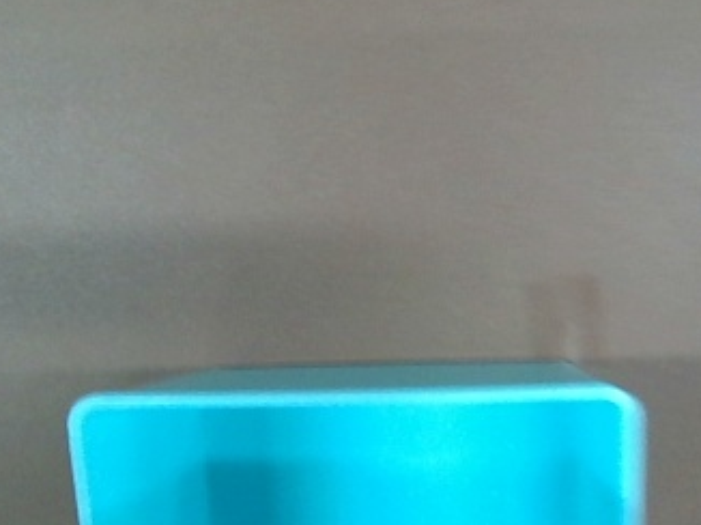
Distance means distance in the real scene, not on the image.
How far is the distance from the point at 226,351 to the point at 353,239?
59 mm

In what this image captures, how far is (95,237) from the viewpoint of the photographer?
299 millimetres

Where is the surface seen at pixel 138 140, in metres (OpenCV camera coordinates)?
(-0.069, -0.040, 0.294)

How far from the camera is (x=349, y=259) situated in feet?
0.938

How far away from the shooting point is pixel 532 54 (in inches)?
10.67

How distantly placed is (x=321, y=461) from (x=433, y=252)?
0.084 m

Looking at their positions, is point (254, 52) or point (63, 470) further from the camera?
point (63, 470)

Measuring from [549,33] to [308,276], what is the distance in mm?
112

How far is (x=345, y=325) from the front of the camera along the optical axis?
0.946ft

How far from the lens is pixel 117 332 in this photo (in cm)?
30.1

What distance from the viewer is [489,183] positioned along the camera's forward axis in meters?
0.277

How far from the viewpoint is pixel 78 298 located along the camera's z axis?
0.302 meters

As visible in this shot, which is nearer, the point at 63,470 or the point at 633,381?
the point at 633,381

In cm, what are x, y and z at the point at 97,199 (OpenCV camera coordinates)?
(-8.4, -2.1, 29.8)

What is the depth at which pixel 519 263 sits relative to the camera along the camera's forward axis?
27.7cm

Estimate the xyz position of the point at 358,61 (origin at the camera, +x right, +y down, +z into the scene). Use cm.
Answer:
(0.3, -6.5, 28.0)

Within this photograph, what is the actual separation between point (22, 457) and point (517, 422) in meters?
0.178

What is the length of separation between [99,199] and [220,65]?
0.061 metres

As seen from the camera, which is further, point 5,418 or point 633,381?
point 5,418

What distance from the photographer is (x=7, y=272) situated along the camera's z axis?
305 millimetres
